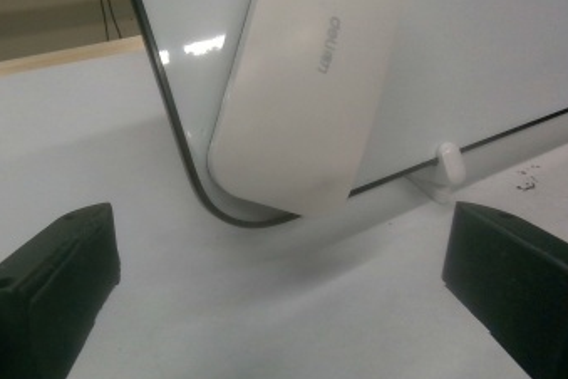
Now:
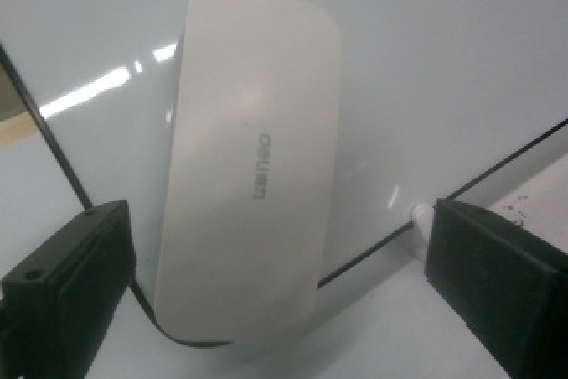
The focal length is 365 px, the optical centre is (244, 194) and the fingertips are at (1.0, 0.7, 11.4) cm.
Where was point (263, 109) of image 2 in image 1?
out of view
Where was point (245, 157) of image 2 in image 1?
[316, 32]
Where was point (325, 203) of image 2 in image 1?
[373, 102]
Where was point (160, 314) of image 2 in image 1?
[218, 161]
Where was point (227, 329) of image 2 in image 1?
[274, 192]
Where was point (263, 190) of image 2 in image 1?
[327, 66]
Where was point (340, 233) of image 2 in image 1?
[375, 148]
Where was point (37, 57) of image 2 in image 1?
out of view
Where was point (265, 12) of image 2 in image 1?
out of view
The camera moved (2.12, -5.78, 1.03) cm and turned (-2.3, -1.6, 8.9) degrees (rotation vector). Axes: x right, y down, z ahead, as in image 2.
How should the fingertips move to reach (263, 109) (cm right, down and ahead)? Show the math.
Same point in image 1: out of view, so can't triangulate
Depth ≈ 13.4 cm
Right of the camera = (x - centre x) × depth / focal length = (263 - 244) × 13.4 / 365 = 0.7 cm
Down from the camera = (y - centre y) × depth / focal length = (109 - 194) × 13.4 / 365 = -3.1 cm
From the fingertips = (right, down, depth) - fingertips = (0.7, -3.1, 13.4) - (1.0, 0.7, 11.4) = (-0.3, -3.8, 2.0) cm
Between the fingers? no
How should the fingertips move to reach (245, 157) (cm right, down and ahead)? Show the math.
Same point in image 1: (316, 32)
Lens distortion: small
Without the rotation = (316, 32) rotated by (2.3, 1.6, -8.9) degrees = (300, 3)
Disparity in y = 3 - 157 = -154 px
Pixels from centre = 3 - 194 = -191 px
Depth = (focal length × move down - pixels from centre × move ahead) / disparity = (365 × (-5.78) - (-191) × 1.03) / (-154) = (-2109.7 - (-196.73)) / (-154) = -1912.97 / (-154) = 12.4 cm
Right of the camera = (x - centre x) × depth / focal length = (245 - 244) × 12.4 / 365 = 0.0 cm
Down from the camera = (y - centre y) × depth / focal length = (157 - 194) × 12.4 / 365 = -1.3 cm
From the fingertips = (right, down, depth) - fingertips = (0.0, -1.3, 12.4) - (1.0, 0.7, 11.4) = (-1.0, -2.0, 1.0) cm
Between the fingers? no
